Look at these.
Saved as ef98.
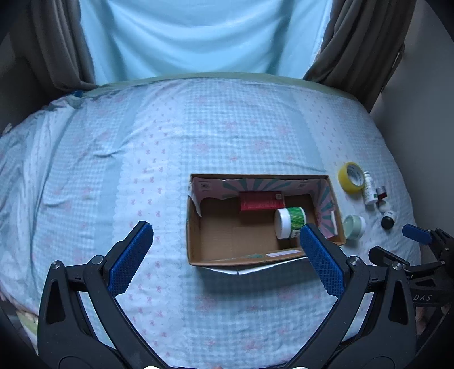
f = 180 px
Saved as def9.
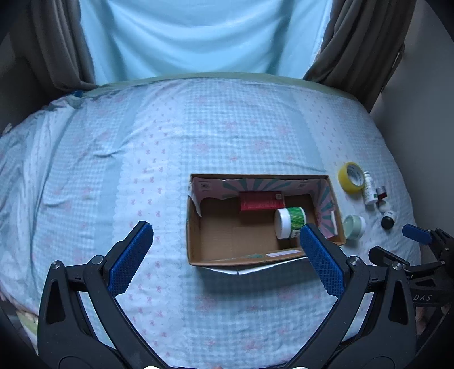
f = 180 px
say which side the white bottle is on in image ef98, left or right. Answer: right
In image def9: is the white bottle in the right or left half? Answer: right
